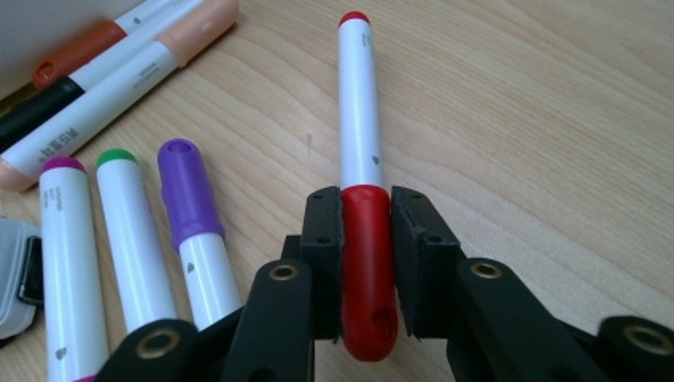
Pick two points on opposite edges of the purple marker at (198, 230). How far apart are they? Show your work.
Actual size ≈ 1.7 cm
Opposite edges: (173, 238), (221, 224)
Apparent size = √((221 − 173)² + (238 − 224)²) = 50 px
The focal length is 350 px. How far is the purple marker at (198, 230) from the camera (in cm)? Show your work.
Distance from the camera = focal length × actual size / apparent size = 350 × 1.7 / 50 = 11.9 cm
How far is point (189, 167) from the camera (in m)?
0.129
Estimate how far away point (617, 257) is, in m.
0.115
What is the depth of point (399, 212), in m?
0.085
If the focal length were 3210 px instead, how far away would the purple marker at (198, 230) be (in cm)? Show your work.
Distance from the camera = focal length × actual size / apparent size = 3210 × 1.7 / 50 = 109.1 cm
